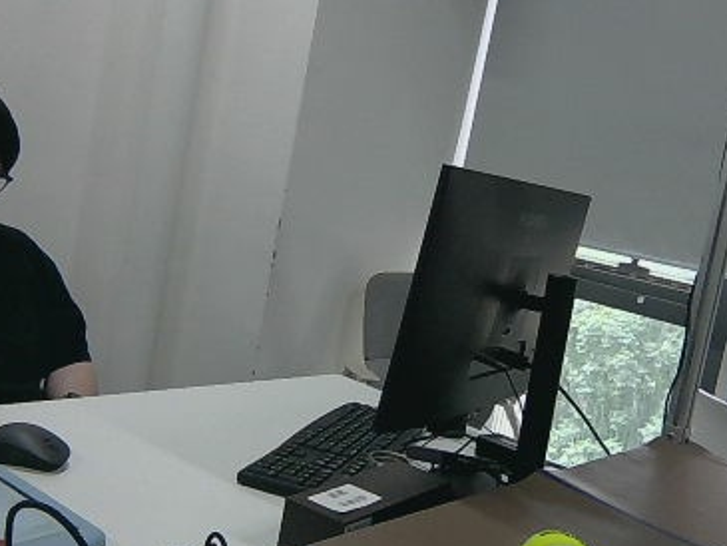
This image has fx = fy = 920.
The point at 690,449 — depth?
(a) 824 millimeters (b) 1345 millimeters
(b) 1345 millimeters
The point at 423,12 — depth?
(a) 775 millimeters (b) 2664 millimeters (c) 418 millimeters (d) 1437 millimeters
(b) 2664 millimeters
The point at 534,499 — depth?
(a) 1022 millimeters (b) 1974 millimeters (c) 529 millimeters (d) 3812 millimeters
(a) 1022 millimeters
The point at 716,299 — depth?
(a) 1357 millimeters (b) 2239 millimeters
(a) 1357 millimeters
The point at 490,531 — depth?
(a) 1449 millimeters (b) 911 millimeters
(b) 911 millimeters
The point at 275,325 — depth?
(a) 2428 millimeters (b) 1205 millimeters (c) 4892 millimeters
(a) 2428 millimeters
